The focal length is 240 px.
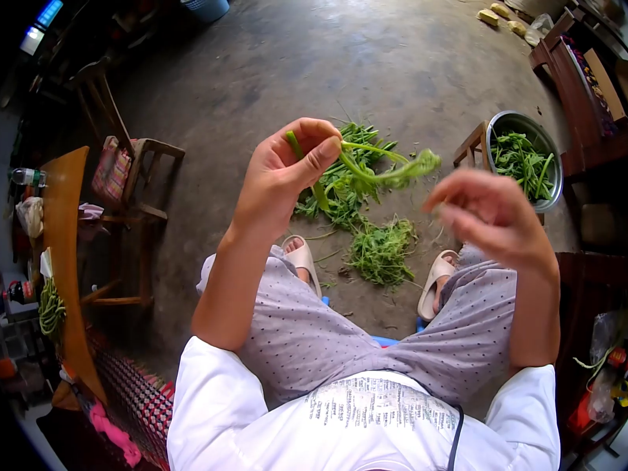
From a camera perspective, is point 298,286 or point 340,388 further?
point 298,286

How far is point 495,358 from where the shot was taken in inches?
10.46

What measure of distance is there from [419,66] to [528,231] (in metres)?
0.97

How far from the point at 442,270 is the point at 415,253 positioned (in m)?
0.11

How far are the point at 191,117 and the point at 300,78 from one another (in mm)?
560

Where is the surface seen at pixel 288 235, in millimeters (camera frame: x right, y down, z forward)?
(-87, -1, 841)

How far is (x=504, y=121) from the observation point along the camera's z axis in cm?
40.5

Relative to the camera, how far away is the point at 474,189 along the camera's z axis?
0.507ft

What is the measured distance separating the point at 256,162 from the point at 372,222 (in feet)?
2.11

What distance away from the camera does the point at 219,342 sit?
0.29 metres

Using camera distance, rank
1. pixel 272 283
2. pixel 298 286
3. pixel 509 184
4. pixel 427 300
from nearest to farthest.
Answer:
pixel 509 184, pixel 272 283, pixel 298 286, pixel 427 300

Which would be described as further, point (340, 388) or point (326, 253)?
point (326, 253)

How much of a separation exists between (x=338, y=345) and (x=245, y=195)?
1.255ft

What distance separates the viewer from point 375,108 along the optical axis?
79.6 centimetres

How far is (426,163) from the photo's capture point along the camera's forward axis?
0.18m

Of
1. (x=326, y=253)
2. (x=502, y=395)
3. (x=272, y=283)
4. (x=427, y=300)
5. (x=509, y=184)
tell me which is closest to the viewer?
(x=509, y=184)

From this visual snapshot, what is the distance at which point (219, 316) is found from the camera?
0.873 feet

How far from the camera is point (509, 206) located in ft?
0.45

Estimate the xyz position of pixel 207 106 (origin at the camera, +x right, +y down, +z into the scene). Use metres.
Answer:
(-0.512, -0.596, 0.940)

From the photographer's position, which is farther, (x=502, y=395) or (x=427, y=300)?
(x=427, y=300)

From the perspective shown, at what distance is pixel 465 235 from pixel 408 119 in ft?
2.55

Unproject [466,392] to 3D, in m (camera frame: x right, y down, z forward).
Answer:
(0.274, 0.295, 0.311)

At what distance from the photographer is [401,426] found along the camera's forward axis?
205 mm
